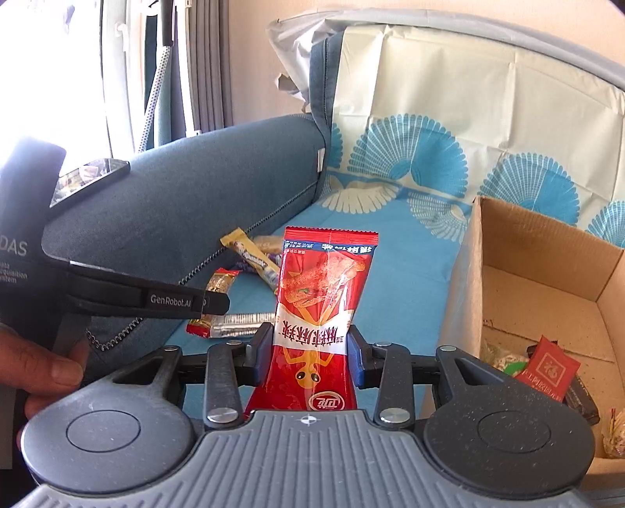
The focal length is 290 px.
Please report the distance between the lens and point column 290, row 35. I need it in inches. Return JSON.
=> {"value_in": 24.5}
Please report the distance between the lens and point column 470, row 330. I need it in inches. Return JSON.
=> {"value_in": 6.4}
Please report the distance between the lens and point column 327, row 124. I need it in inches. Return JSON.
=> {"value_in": 25.0}
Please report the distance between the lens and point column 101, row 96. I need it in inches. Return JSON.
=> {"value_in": 28.2}
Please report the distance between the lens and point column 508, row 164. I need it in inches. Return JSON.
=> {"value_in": 19.4}
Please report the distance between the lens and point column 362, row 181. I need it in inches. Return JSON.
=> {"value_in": 25.0}
